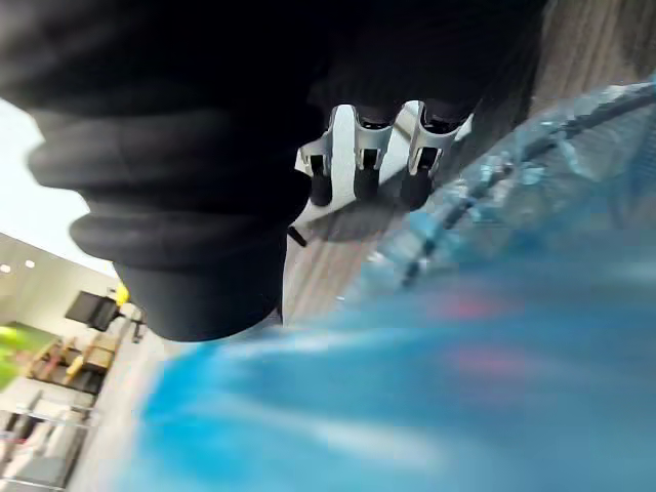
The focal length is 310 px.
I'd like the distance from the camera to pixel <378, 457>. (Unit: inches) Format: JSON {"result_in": 2.6}
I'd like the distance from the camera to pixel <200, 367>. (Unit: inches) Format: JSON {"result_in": 3.4}
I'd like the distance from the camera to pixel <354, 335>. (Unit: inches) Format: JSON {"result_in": 3.8}
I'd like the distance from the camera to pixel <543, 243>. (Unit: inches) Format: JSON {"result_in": 6.0}
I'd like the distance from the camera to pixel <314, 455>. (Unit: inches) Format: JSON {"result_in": 2.8}
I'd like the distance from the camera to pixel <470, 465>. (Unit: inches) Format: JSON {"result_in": 2.5}
